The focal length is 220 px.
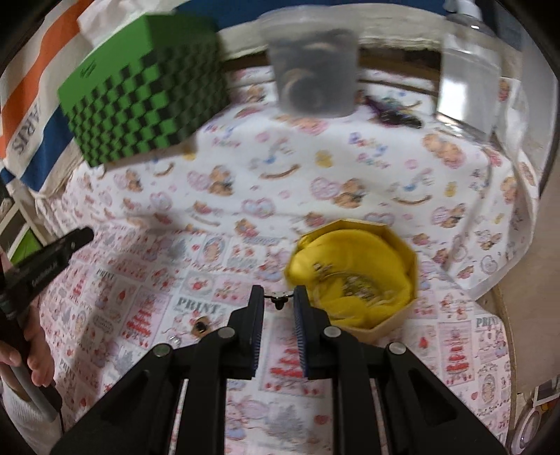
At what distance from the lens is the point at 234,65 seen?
208 mm

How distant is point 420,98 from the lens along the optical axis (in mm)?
184

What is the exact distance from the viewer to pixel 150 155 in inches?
7.83

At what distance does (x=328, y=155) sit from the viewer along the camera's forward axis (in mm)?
171

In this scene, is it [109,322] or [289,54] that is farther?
[109,322]

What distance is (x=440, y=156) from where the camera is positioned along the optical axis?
0.453 ft

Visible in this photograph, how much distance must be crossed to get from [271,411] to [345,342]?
124 mm

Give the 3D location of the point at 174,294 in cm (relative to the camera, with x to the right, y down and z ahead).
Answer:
(-12.0, 6.8, 22.1)

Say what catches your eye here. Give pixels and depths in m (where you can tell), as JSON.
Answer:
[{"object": "clear tub", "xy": [315, 70]}, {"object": "pump bottle", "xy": [473, 63]}, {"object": "octagonal gold box", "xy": [385, 327], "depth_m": 0.141}, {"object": "gold bracelet", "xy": [354, 283]}, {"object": "flower-shaped earring", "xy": [200, 327], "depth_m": 0.191}]

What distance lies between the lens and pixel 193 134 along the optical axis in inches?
7.06

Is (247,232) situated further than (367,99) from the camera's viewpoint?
Yes

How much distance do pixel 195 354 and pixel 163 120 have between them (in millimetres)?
179

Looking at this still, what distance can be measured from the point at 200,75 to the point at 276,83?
84 millimetres

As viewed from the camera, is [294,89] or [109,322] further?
[109,322]

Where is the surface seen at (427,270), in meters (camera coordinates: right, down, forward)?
(0.180, 0.042, 0.212)

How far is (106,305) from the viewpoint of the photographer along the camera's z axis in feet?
0.679

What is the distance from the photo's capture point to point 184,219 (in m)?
0.275

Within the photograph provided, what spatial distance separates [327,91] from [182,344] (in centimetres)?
27.1
